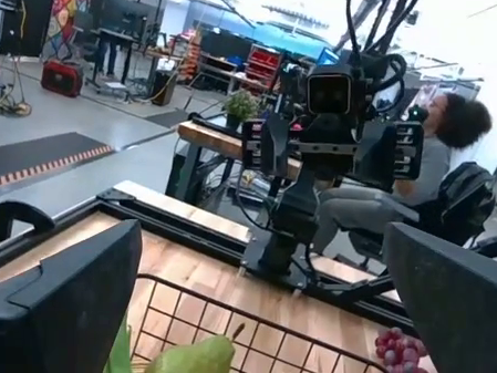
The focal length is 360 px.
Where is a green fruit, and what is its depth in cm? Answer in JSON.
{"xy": [215, 354], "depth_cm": 34.3}
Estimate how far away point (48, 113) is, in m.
3.876
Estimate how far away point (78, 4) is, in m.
4.929
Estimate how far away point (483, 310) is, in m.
0.070
